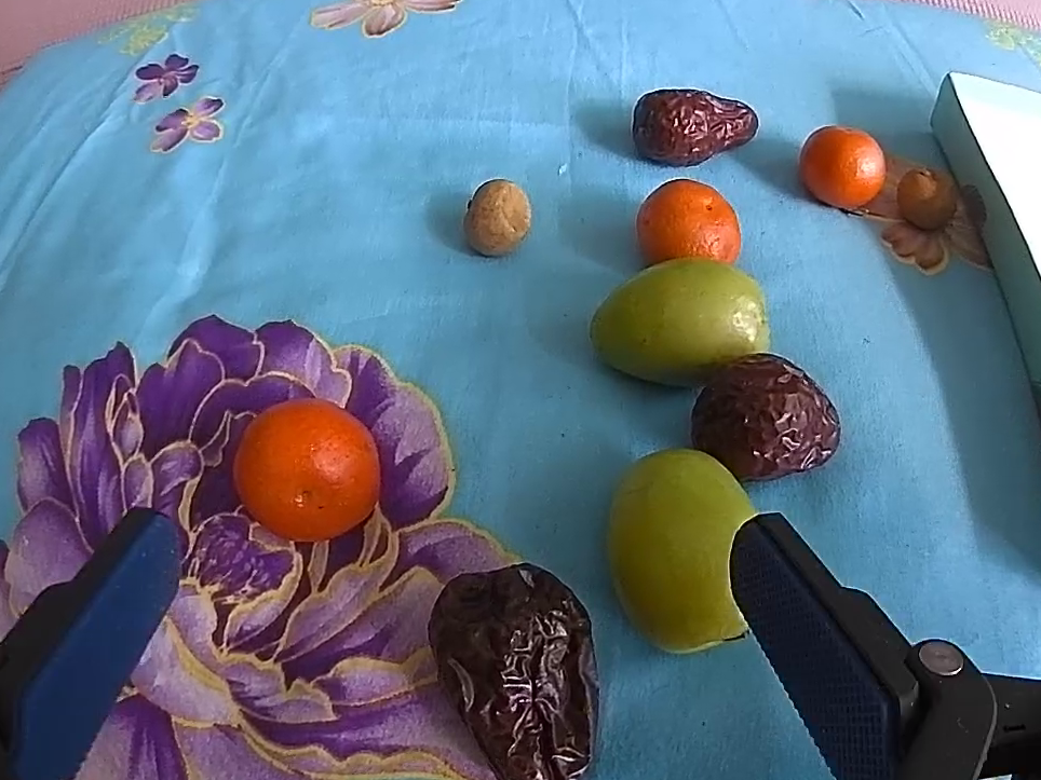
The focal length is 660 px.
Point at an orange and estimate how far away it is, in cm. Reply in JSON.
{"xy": [303, 456], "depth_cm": 16.2}
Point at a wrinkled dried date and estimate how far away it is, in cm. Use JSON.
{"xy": [513, 637], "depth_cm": 13.0}
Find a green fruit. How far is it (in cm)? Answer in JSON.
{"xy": [675, 320], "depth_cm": 17.6}
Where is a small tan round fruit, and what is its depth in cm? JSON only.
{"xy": [495, 223], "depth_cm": 22.4}
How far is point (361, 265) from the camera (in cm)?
23.7
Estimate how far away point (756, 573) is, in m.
0.096
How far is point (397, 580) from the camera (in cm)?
16.6
